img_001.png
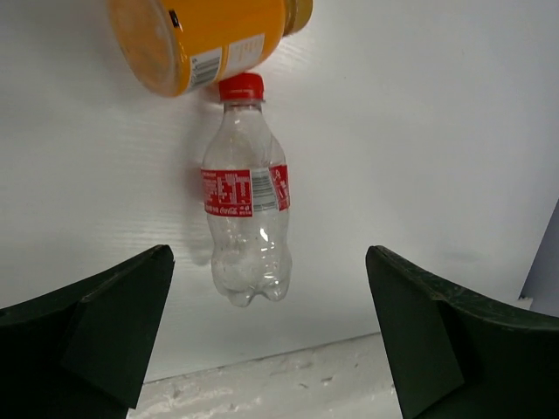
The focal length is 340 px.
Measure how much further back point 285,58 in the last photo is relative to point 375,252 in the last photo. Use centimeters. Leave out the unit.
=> 12.3
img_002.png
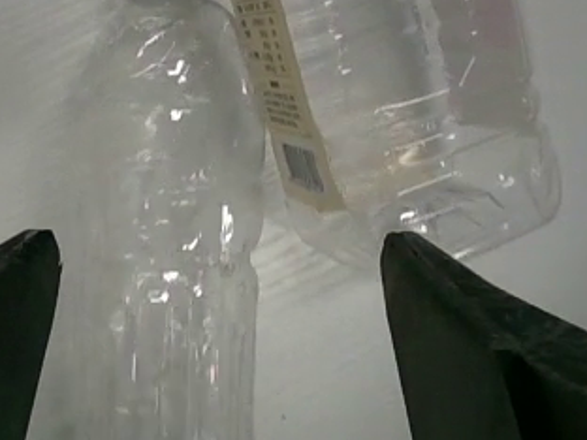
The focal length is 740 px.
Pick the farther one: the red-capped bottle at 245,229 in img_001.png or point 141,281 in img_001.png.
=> red-capped bottle at 245,229 in img_001.png
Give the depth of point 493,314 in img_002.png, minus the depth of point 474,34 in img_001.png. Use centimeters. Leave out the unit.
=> -26.8
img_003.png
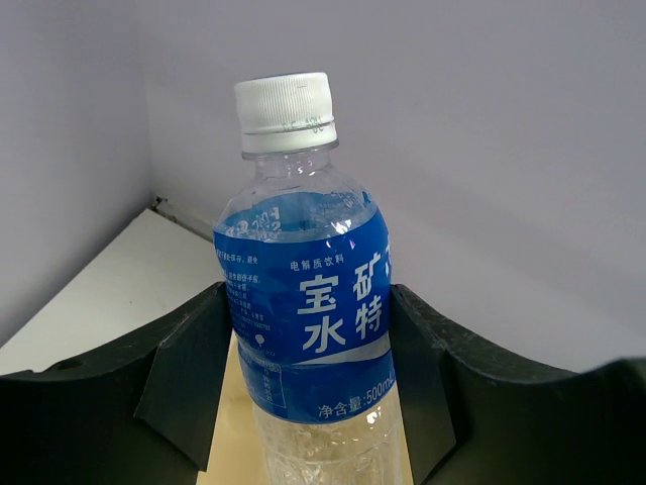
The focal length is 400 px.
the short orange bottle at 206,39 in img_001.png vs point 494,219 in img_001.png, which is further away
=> point 494,219 in img_001.png
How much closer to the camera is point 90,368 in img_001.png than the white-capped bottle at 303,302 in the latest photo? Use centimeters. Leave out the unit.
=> 2.7
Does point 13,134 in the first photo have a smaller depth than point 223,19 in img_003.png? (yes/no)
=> Yes
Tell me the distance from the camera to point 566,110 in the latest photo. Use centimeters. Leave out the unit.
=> 35.3
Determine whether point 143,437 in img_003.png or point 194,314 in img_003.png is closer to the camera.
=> point 143,437 in img_003.png
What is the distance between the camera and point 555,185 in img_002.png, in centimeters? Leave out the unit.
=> 34.1
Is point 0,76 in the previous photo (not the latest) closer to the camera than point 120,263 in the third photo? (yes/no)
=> Yes
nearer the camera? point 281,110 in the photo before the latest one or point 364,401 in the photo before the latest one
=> point 281,110 in the photo before the latest one
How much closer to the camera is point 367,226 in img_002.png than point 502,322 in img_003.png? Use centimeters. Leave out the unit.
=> 26.2
